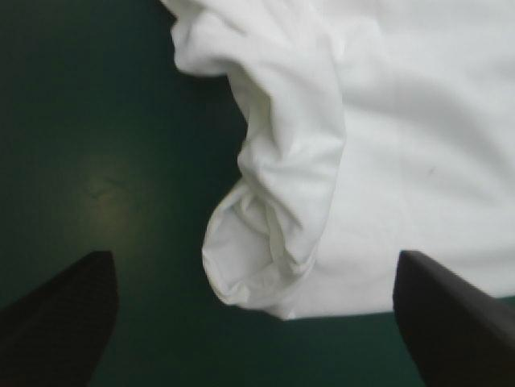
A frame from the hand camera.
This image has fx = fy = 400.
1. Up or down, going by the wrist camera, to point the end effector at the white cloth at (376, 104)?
up
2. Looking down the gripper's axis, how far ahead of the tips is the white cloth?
~145mm
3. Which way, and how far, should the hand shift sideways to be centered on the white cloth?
right: 75mm
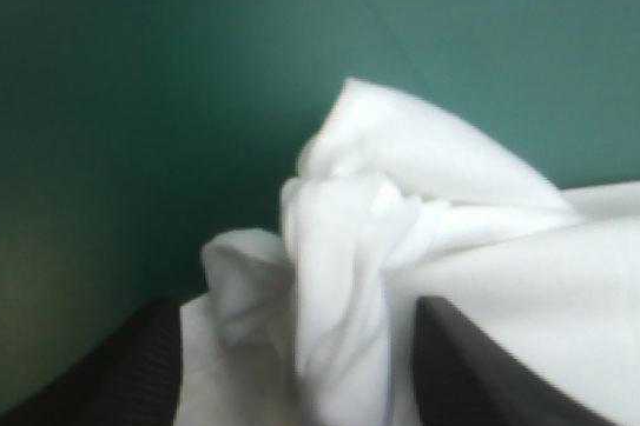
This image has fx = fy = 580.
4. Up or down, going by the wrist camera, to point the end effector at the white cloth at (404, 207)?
up
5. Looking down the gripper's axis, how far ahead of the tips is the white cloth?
~6mm
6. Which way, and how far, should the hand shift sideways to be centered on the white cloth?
right: 20mm
